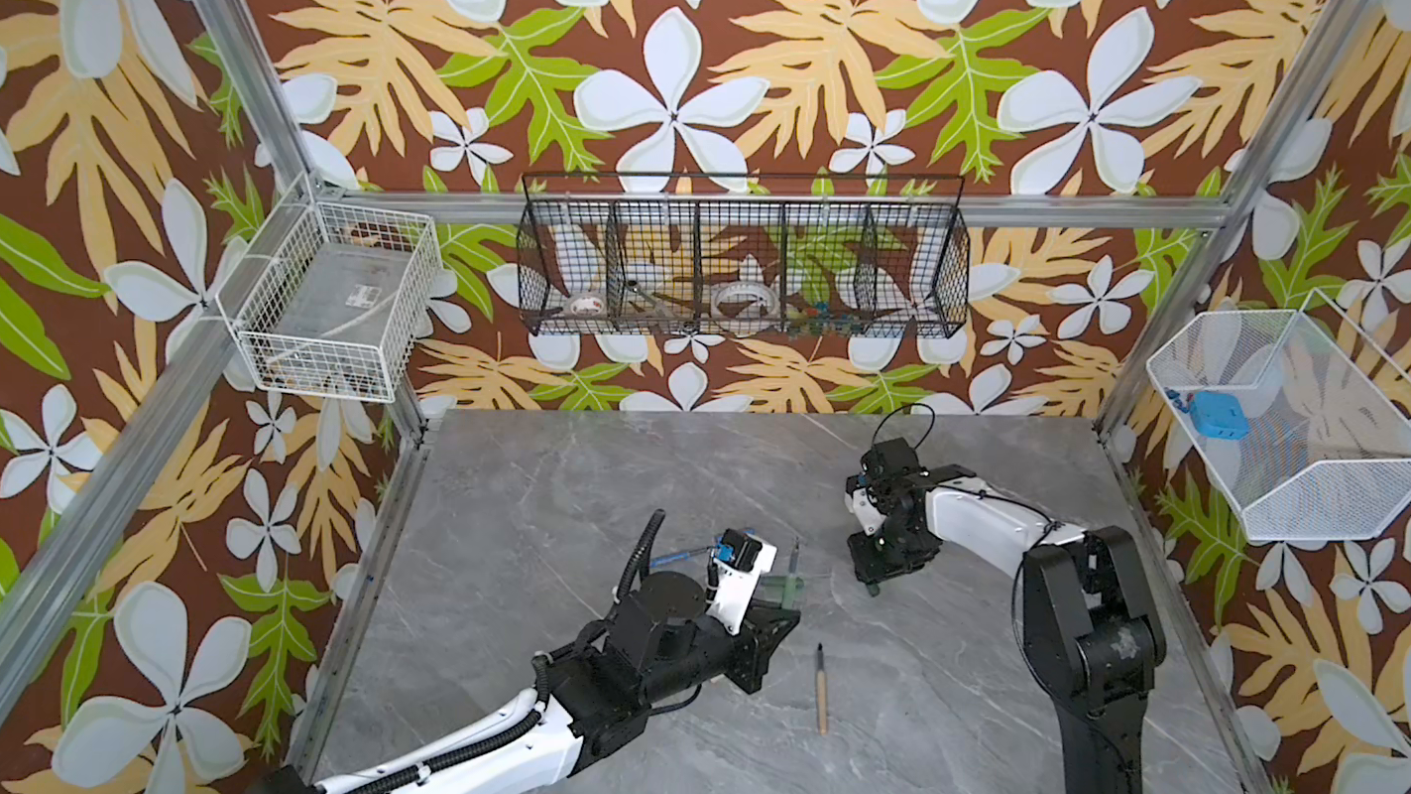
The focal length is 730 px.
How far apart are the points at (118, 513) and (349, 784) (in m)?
0.364
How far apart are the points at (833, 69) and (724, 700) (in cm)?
76.1
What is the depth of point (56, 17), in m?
0.599
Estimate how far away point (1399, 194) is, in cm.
72.4
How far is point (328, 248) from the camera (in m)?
0.953
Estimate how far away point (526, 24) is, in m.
0.799
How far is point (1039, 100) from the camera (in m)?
0.859
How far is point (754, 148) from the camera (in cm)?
90.4
